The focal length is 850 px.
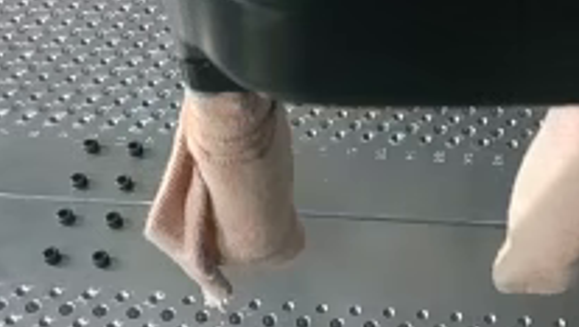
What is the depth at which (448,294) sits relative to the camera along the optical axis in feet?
1.669

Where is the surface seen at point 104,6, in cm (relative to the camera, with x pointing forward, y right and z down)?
(70.3, -14.7, -12.6)

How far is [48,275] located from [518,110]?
0.339 m

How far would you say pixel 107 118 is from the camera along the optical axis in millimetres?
622

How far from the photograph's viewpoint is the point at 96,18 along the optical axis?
2.280 ft

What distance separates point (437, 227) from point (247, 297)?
130 mm

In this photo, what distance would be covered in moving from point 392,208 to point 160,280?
0.155 metres

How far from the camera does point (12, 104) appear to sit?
63.5 centimetres

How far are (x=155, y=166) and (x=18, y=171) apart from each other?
0.091m

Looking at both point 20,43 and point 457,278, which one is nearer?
point 457,278

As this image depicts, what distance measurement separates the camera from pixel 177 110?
2.046ft

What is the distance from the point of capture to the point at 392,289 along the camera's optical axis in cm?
51.4

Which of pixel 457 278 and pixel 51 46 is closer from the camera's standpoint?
pixel 457 278

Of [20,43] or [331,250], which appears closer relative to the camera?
[331,250]

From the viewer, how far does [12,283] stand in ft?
1.750

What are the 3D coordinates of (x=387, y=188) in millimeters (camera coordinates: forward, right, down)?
(566, 66, 17)

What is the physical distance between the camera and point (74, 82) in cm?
64.8

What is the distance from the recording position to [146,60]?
0.660m

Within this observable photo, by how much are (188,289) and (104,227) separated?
0.076 metres

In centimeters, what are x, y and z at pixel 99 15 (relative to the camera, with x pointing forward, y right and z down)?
(69.6, -15.0, -11.8)

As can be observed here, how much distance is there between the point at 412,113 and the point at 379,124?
1.05 inches
